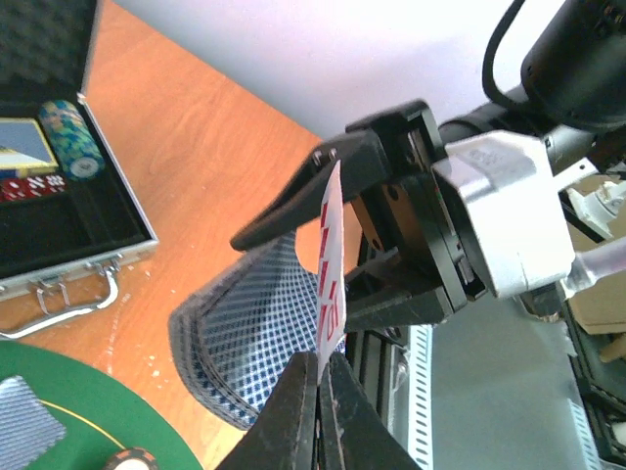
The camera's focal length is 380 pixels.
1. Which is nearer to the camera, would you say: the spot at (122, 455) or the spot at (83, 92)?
The spot at (122, 455), by the look of it.
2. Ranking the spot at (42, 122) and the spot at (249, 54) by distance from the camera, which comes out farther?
The spot at (249, 54) is the farther one.
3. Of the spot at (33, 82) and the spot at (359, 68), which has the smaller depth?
The spot at (33, 82) is the nearer one.
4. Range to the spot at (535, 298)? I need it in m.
The spot at (535, 298) sits about 0.120 m away.
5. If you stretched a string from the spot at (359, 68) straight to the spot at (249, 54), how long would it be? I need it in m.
About 0.203 m, straight-line.
